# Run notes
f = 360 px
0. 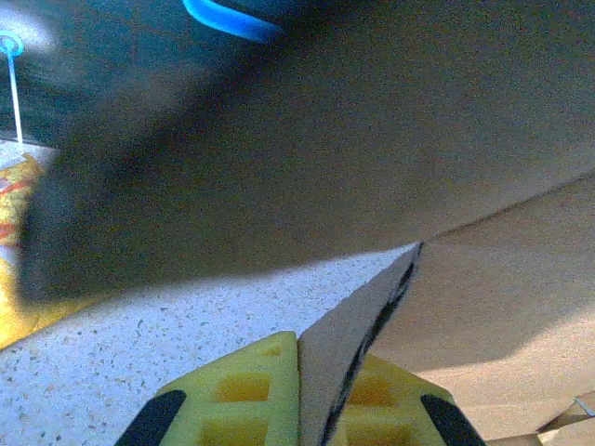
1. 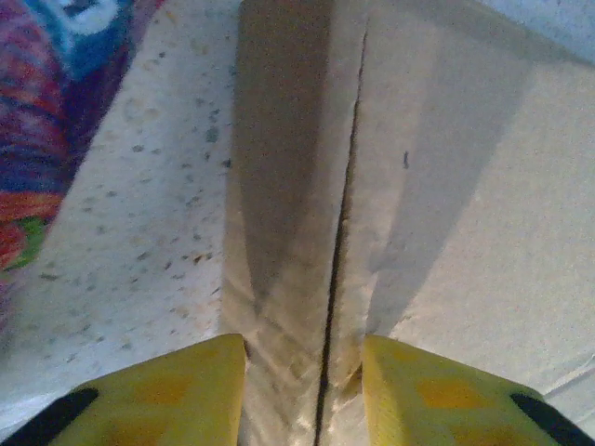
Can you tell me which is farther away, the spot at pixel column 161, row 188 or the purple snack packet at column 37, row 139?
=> The spot at pixel column 161, row 188 is farther.
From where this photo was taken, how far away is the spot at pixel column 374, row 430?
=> Maybe 8.1 cm.
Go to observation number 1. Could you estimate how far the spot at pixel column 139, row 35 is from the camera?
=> Its depth is about 7.9 cm.
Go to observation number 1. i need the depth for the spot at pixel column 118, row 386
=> Roughly 6.5 cm from the viewpoint.
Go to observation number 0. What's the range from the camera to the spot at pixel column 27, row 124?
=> Roughly 30.7 cm from the viewpoint.
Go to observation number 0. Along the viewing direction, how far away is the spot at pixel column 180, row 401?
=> Estimated at 6.1 cm.
